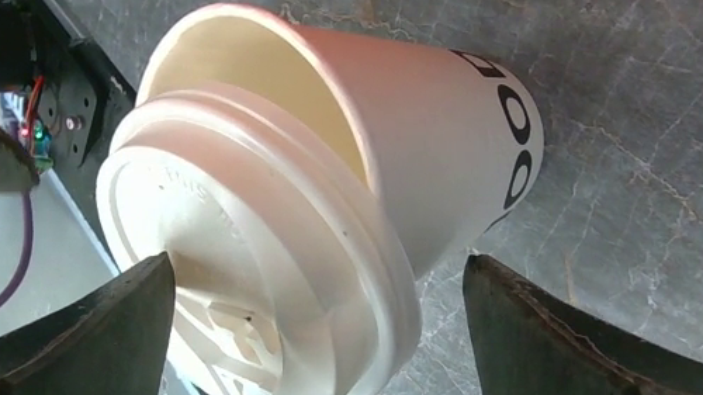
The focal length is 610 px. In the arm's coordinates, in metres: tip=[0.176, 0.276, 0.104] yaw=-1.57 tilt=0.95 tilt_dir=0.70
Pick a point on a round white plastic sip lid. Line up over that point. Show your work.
Round white plastic sip lid: at (225, 190)
Going straight down, the gripper lands at: (318, 267)
Error right in the picture ~ 0.008 m, after correcting for the viewing angle (in raw pixels, the point is left of the landing spot)
Error up in the picture ~ 0.025 m
Picture right, in the arm's axes = (cos(yaw), sin(yaw)) = (cos(-1.57), sin(-1.57)) = (0.001, -1.000)
Picture up, in the arm's axes = (-sin(yaw), cos(yaw)) = (1.000, 0.001)
Move = error right * picture right + error up * picture up = 0.008 * (0.001, -1.000) + 0.025 * (1.000, 0.001) = (0.025, -0.008) m
Goal = tip + move = (0.176, 0.276) + (0.025, -0.008) = (0.201, 0.268) m
Length of the move = sqrt(0.025**2 + (-0.008)**2) = 0.026 m
Lined up before moving (within 0.02 m)? 0.026 >= 0.02, so no
